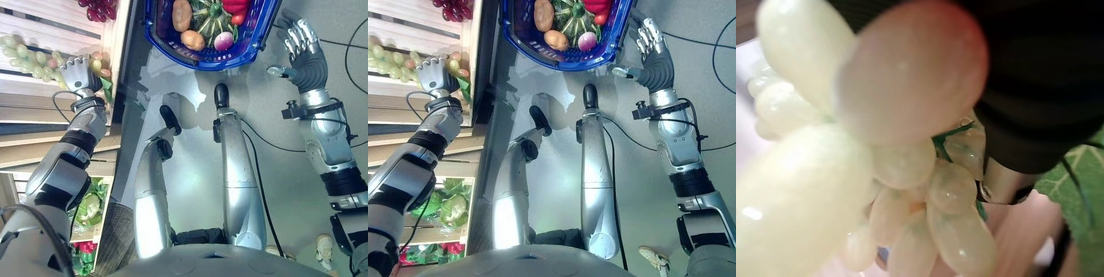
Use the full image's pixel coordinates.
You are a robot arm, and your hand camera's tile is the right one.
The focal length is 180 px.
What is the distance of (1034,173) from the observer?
0.081 m

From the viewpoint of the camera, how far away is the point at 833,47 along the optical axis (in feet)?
0.206

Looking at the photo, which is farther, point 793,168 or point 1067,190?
point 1067,190

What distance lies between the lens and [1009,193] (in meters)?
0.094

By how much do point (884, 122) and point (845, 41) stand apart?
30 millimetres

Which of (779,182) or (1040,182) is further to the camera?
(1040,182)

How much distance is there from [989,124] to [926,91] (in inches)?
1.12

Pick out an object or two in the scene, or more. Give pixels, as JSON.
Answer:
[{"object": "pale grapes", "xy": [909, 167]}]

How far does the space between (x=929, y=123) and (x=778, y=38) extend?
62 mm

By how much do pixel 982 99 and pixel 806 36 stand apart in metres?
0.067

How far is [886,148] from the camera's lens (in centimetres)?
7.6

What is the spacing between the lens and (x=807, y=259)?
81 millimetres

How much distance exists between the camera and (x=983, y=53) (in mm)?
54

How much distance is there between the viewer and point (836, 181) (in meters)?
0.074

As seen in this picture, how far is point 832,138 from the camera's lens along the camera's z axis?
7.3cm

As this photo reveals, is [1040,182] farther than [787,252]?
Yes

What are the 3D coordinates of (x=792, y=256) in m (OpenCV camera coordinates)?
(-0.055, 0.044, 0.076)

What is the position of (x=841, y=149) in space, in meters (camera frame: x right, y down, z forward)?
(-0.033, 0.000, 0.074)
